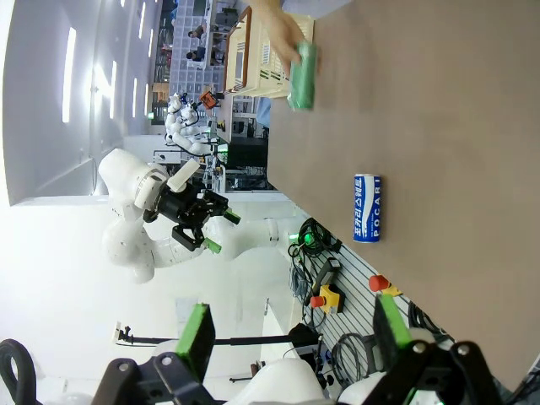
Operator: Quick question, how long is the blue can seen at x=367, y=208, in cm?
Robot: 13.0
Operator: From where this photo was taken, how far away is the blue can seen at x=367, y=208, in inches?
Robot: 22.3
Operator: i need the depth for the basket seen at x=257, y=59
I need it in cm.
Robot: 78.8
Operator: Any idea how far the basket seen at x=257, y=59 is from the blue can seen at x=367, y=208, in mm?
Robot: 525
